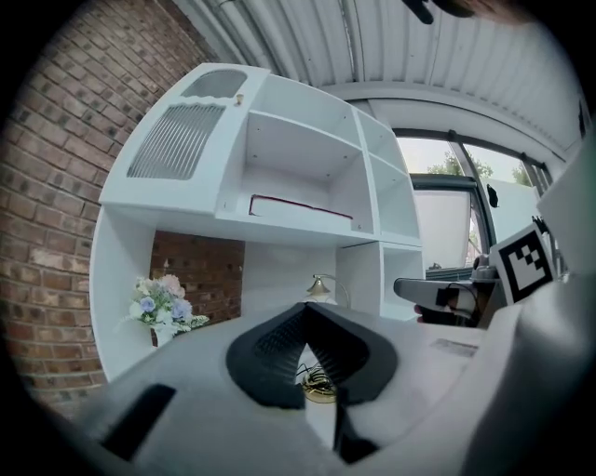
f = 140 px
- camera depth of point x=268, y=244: 96.7 cm
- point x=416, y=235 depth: 48.1 cm
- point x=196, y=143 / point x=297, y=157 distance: 34.7 cm
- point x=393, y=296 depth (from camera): 54.0 cm
